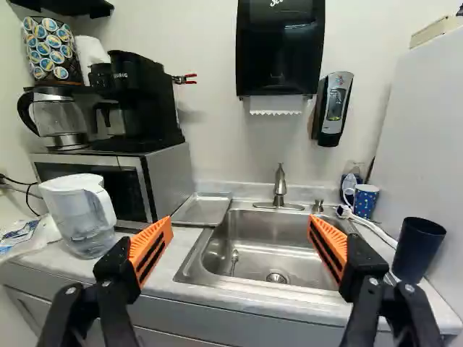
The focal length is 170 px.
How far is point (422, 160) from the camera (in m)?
0.52
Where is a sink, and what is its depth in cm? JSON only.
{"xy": [239, 282], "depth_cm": 48.2}
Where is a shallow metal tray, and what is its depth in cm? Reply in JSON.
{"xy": [203, 211], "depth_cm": 83.7}
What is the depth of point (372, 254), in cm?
11.4
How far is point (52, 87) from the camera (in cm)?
60.7
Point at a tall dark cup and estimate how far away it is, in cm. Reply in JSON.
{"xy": [417, 250], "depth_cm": 42.9}
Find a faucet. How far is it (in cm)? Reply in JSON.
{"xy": [281, 189], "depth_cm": 63.0}
